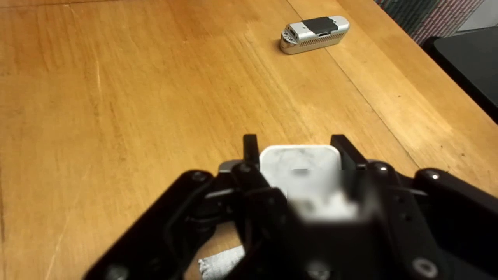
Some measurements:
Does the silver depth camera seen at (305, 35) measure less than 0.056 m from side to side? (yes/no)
Yes

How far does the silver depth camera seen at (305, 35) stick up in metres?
0.029 m

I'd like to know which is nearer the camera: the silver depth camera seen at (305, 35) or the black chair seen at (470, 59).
The silver depth camera

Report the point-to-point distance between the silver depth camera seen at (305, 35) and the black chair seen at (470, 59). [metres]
0.253 m

